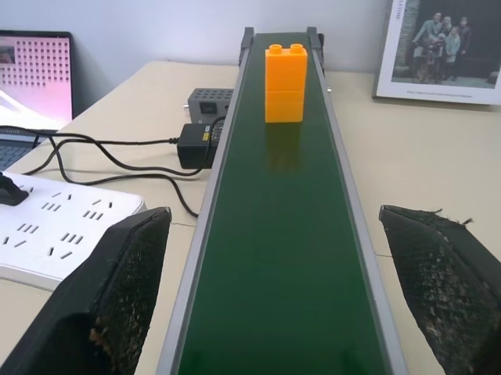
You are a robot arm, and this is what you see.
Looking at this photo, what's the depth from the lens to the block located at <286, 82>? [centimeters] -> About 24.9 centimeters from the camera.
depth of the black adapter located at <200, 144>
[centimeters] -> 32.7 centimeters or so.
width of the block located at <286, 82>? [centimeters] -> 3.2 centimeters
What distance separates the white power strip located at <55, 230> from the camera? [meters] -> Somewhere near 0.244 meters.
